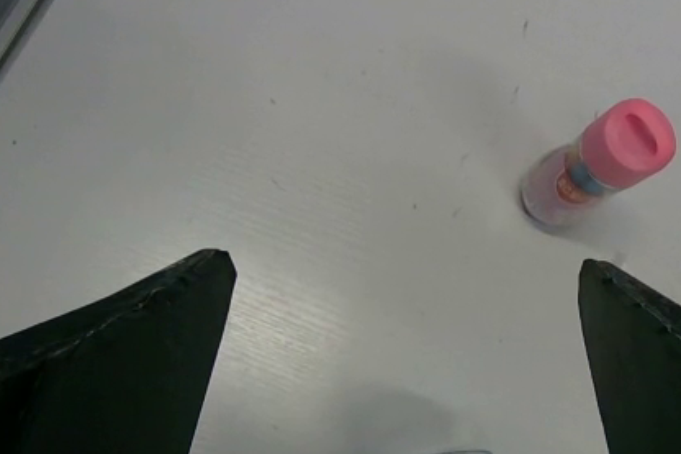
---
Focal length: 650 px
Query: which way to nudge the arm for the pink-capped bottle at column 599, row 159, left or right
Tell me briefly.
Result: Right for the pink-capped bottle at column 599, row 159.
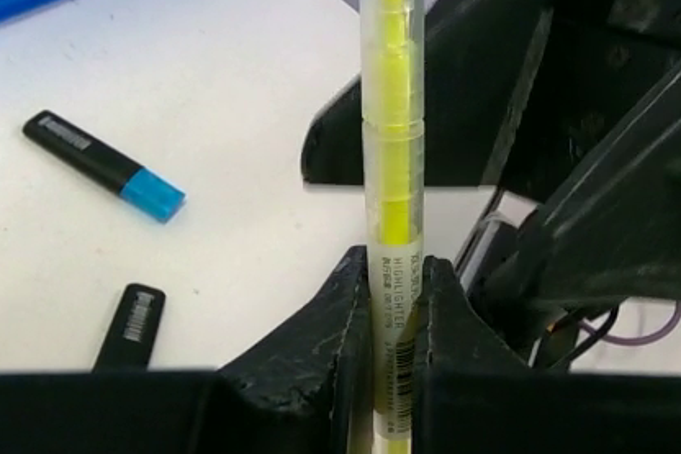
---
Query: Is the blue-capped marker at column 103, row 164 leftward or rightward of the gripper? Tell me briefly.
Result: My answer: left.
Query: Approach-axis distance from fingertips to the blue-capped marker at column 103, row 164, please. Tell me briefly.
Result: The blue-capped marker at column 103, row 164: 7.6 inches.
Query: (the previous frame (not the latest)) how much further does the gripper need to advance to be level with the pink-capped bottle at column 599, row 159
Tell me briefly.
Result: Approx. 5.7 inches.
